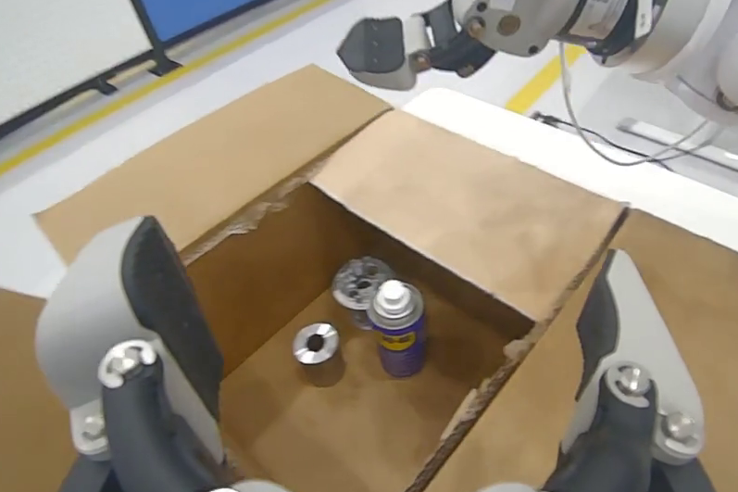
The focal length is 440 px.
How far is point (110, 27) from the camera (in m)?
2.068
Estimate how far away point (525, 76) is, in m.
2.009
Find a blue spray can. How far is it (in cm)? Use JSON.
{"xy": [398, 329], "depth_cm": 34.1}
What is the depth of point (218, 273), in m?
0.364
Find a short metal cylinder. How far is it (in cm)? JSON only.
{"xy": [318, 352], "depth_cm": 38.0}
